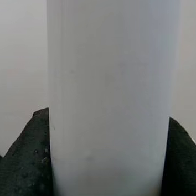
Seen from the camera, the leg at 111,102 lies at a depth of 5.6 cm.
The photo places the spot at pixel 36,138 at a depth of 6.8 cm.
The distance from the camera to the spot at pixel 53,96 is 6.3 cm.
The camera sees the spot at pixel 155,14 at a depth of 5.6 cm.
